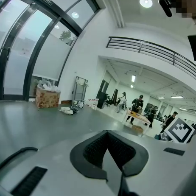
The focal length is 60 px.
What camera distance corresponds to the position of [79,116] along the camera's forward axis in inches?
70.30

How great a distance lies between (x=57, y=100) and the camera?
5.811ft

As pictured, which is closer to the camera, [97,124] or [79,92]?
[97,124]

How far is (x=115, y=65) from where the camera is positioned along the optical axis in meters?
3.520

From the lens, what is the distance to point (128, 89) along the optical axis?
5.454 m

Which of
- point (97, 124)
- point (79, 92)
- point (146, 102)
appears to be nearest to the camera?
point (97, 124)

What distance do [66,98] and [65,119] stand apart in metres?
1.019

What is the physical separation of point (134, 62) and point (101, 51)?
60.79 inches

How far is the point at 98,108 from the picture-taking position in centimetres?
404.2

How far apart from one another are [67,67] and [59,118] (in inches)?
58.18

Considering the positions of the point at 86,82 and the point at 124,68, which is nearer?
the point at 86,82

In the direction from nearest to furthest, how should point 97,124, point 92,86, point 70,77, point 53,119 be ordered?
point 53,119, point 97,124, point 70,77, point 92,86

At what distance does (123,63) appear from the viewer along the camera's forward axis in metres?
2.819

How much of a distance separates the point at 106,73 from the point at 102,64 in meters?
1.233

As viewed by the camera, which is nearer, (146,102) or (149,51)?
(149,51)

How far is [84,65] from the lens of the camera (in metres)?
2.303

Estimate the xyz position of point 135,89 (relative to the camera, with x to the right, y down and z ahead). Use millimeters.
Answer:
(3357, -810, 5180)

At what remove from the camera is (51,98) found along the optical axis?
1.567m

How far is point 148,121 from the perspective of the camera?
1.906 m

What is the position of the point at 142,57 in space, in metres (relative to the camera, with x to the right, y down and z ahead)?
(1.570, -1.496, 1.805)

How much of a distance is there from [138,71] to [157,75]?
39.53 inches

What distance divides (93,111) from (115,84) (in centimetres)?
413.6

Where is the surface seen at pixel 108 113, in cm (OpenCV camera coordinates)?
(60.3, 91.6, 367.9)
